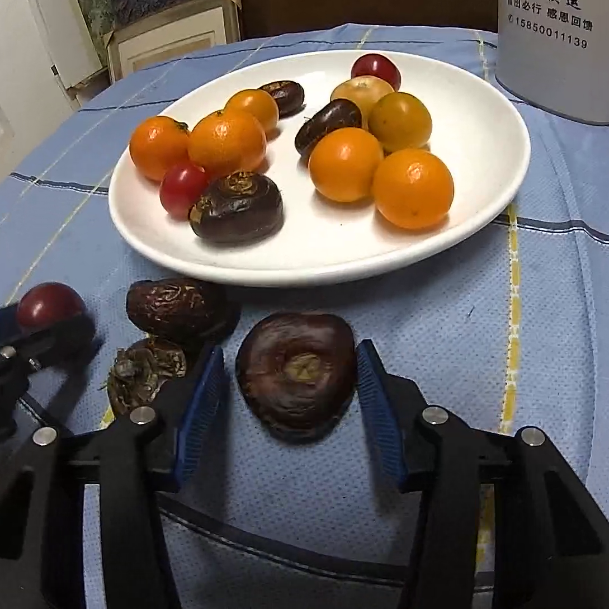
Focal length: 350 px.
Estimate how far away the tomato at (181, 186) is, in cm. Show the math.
Physical size ≈ 2.9 cm
Edge pixels: (166, 211), (195, 165)
Size in pixels = √((195 − 166)² + (211 − 165)²) = 54 px
Distance = focal length × physical size / size in pixels = 350 × 2.9 / 54 = 18.8 cm
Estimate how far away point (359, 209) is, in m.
0.17
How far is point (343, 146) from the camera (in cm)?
15.2
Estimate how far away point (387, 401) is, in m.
0.08
